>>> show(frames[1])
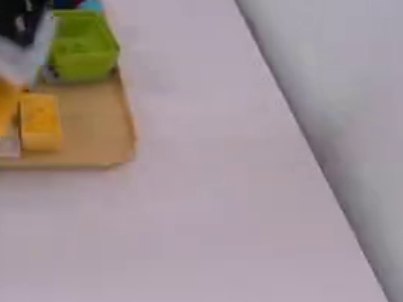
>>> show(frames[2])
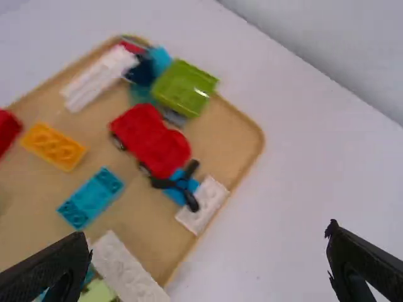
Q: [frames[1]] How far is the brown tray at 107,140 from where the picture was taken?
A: roughly 53.5 centimeters
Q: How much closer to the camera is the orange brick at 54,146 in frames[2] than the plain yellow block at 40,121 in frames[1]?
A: 23.2 centimeters
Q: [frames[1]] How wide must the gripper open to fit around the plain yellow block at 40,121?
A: roughly 3.5 centimeters
